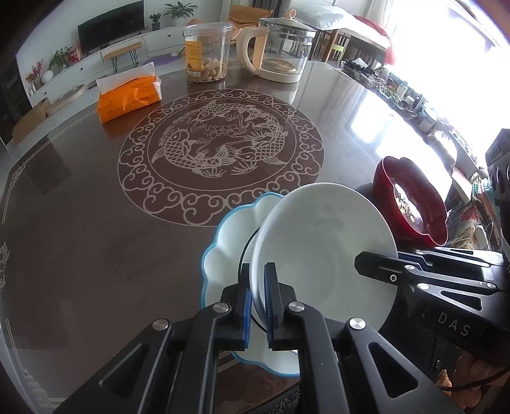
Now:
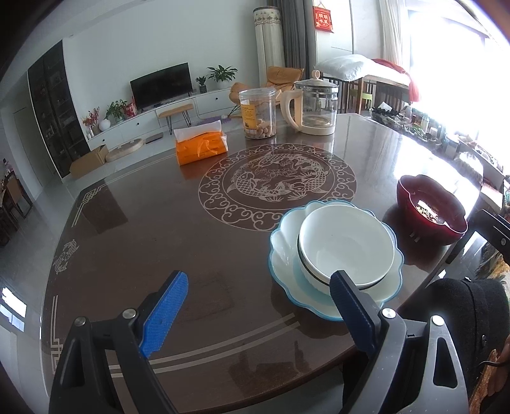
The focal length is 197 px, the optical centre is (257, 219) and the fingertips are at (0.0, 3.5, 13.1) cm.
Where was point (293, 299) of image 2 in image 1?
[239, 357]
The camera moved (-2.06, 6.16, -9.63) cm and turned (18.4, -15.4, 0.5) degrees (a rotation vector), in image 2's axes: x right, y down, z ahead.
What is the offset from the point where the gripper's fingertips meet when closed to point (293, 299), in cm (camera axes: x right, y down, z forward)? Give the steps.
In image 1: (239, 357)
Lens distortion: too large to triangulate
Depth ≈ 18.1 cm
Right of the camera ≈ 3.5 cm
Down from the camera ≈ 7.9 cm
Offset = (right, down, depth) - fingertips = (3.5, 7.9, 18.1) - (0.0, 3.5, 13.1) = (3.5, 4.4, 5.0) cm
Would the fingertips close on that exact spot? no
